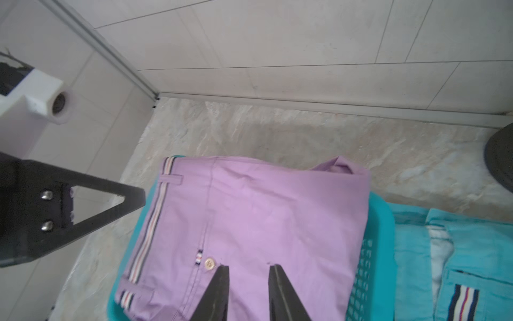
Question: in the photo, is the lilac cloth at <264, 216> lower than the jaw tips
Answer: No.

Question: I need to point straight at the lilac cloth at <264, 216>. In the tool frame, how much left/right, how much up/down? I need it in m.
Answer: The gripper should go 0.015 m right and 0.073 m down.

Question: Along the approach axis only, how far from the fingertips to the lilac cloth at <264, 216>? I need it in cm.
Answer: I'd say 12.0 cm.

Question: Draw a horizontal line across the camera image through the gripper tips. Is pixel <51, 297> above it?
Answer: No.

